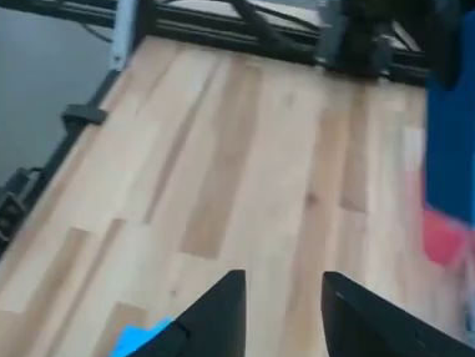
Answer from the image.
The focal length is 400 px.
Q: gripper pushed 20 centimeters where it points... still short of the blue sponge at <468, 109>? Write 1 for yes and 0 for no.
A: 0
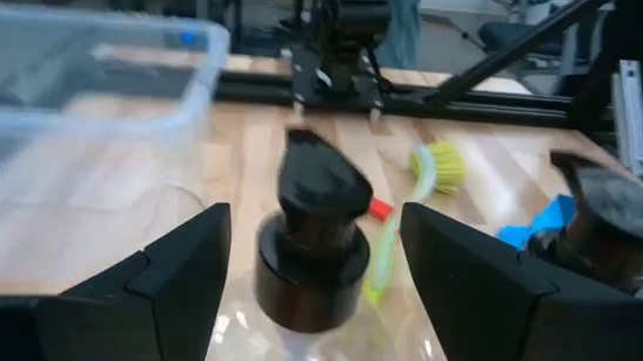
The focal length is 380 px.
Q: gripper pushed 40 centimeters where it points... still short of the yellow-green brush? Write 1 for yes and 0 for no.
A: 0
